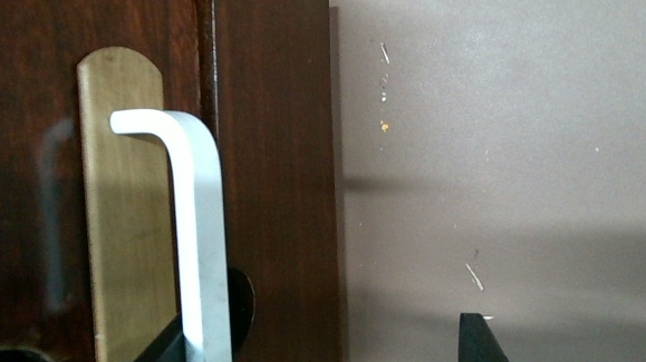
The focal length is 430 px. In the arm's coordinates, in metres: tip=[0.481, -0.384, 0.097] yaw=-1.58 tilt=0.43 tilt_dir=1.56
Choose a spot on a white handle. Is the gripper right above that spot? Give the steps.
White handle: pixel (200, 256)
Where the gripper would land: (417, 247)
Gap right in the picture ≈ -0.019 m
Gap up in the picture ≈ 0.037 m (as if seen from straight overhead; perspective puts the point's pixel below the landing spot)
Picture right, in the arm's axes = (cos(yaw), sin(yaw)) = (cos(-1.58), sin(-1.58)) = (-0.009, -1.000)
Picture up, in the arm's axes = (-sin(yaw), cos(yaw)) = (1.000, -0.009)
Move = gap right × picture right + gap up × picture up = -0.019 × (-0.009, -1.000) + 0.037 × (1.000, -0.009) = (0.037, 0.019) m
New position = tip + move = (0.481, -0.384) + (0.037, 0.019) = (0.518, -0.365) m
Length of the move = √(0.037² + 0.019²) = 0.042 m
Lined up (within 0.02 m)? 0.042 ≥ 0.02, so no
